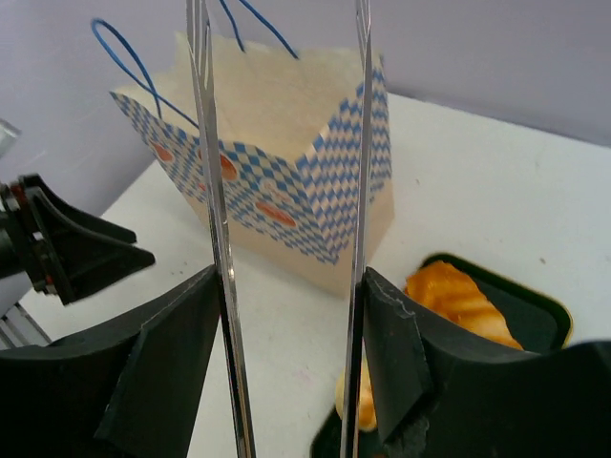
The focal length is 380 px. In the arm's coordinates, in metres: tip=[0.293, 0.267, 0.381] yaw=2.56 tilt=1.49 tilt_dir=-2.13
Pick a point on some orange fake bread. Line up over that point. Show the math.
Orange fake bread: pixel (368, 422)
Going straight down, the gripper lands at: (376, 417)
Error right in the picture ≈ -0.004 m
Error up in the picture ≈ -0.014 m
Picture right, in the arm's axes = (cos(yaw), sin(yaw)) = (cos(2.56), sin(2.56)) = (-0.836, 0.549)
Picture up, in the arm's axes = (-sin(yaw), cos(yaw)) = (-0.549, -0.836)
Move = error right * picture right + error up * picture up = -0.004 * (-0.836, 0.549) + (-0.014) * (-0.549, -0.836) = (0.011, 0.010) m
Goal = tip + move = (0.293, 0.267) + (0.011, 0.010) = (0.304, 0.277) m
Length of the move = sqrt(0.011^2 + 0.010^2) = 0.015 m
Lined up before the move (within 0.02 m)? 0.015 < 0.02, so yes
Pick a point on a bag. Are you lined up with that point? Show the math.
Bag: pixel (287, 110)
Going straight down, the gripper lands at: (376, 417)
Error right in the picture ≈ -0.047 m
Error up in the picture ≈ 0.271 m
Picture right, in the arm's axes = (cos(yaw), sin(yaw)) = (cos(2.56), sin(2.56)) = (-0.836, 0.549)
Picture up, in the arm's axes = (-sin(yaw), cos(yaw)) = (-0.549, -0.836)
Move = error right * picture right + error up * picture up = -0.047 * (-0.836, 0.549) + 0.271 * (-0.549, -0.836) = (-0.109, -0.252) m
Goal = tip + move = (0.293, 0.267) + (-0.109, -0.252) = (0.184, 0.015) m
Length of the move = sqrt((-0.109)^2 + (-0.252)^2) = 0.275 m
Lined up (within 0.02 m)? 0.275 >= 0.02, so no
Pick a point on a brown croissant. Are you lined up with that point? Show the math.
Brown croissant: pixel (437, 286)
Going straight down, the gripper lands at: (376, 417)
Error right in the picture ≈ 0.089 m
Error up in the picture ≈ 0.122 m
Picture right, in the arm's axes = (cos(yaw), sin(yaw)) = (cos(2.56), sin(2.56)) = (-0.836, 0.549)
Picture up, in the arm's axes = (-sin(yaw), cos(yaw)) = (-0.549, -0.836)
Move = error right * picture right + error up * picture up = 0.089 * (-0.836, 0.549) + 0.122 * (-0.549, -0.836) = (-0.141, -0.053) m
Goal = tip + move = (0.293, 0.267) + (-0.141, -0.053) = (0.152, 0.214) m
Length of the move = sqrt((-0.141)^2 + (-0.053)^2) = 0.151 m
Lined up (within 0.02 m)? 0.151 >= 0.02, so no
